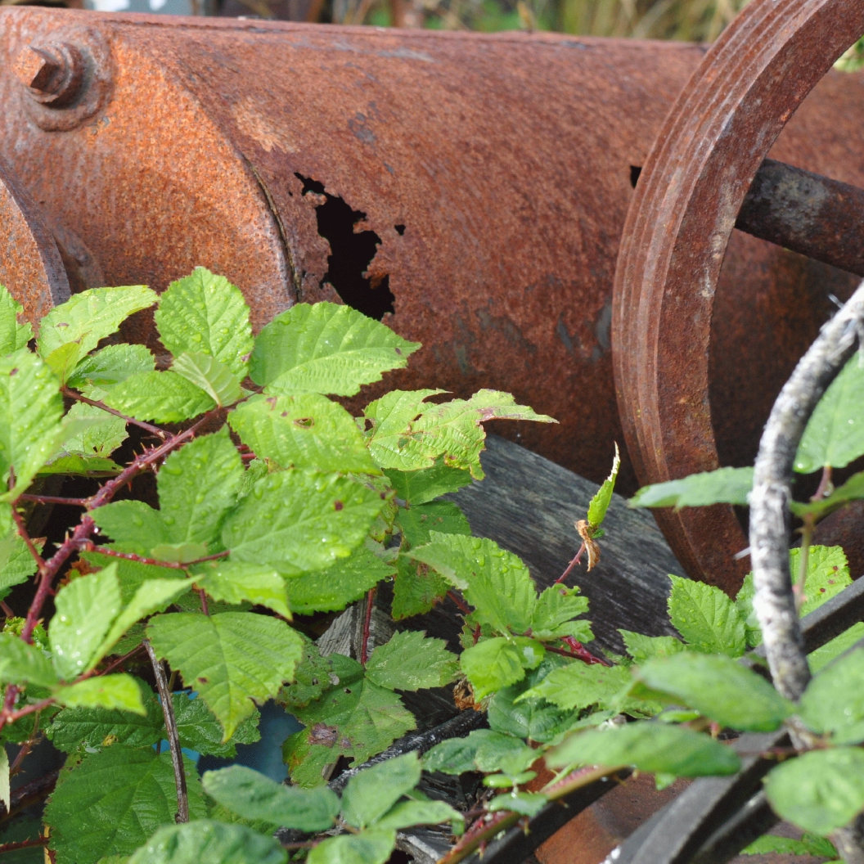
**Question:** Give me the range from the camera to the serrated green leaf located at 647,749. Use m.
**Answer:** 0.479 metres

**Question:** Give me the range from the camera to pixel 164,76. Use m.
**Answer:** 0.755 metres

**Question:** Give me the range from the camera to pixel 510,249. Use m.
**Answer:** 0.824 metres

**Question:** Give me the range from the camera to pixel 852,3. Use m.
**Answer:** 0.744 metres

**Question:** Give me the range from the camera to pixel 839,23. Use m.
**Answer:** 0.744 metres

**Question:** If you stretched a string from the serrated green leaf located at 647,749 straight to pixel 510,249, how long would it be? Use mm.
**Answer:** 389 millimetres

